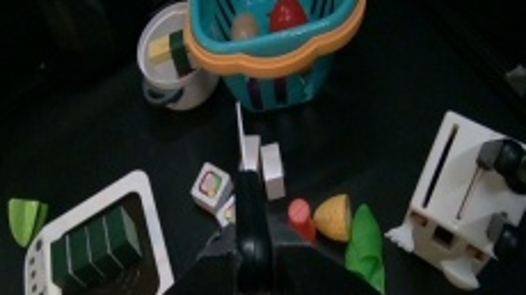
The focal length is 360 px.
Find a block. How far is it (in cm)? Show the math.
Pixel: (213, 186)
Opposite edges: (197, 180), (227, 198)
Apparent size = √((227 − 197)² + (198 − 180)²) = 35 px
Actual size ≈ 3.9 cm
Distance from the camera = focal length × actual size / apparent size = 360 × 3.9 / 35 = 40.1 cm
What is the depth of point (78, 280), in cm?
38.4
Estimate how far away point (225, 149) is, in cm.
46.0
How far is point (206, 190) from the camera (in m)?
0.421
